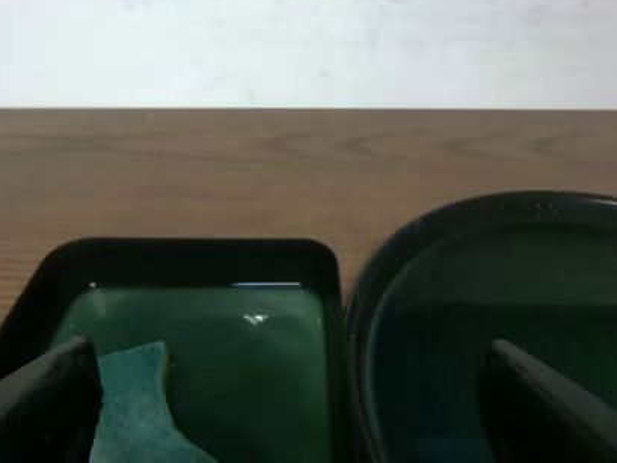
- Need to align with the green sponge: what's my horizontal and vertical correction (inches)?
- left by 2.6 inches; down by 4.9 inches
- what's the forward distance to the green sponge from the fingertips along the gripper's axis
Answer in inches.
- around 3.1 inches
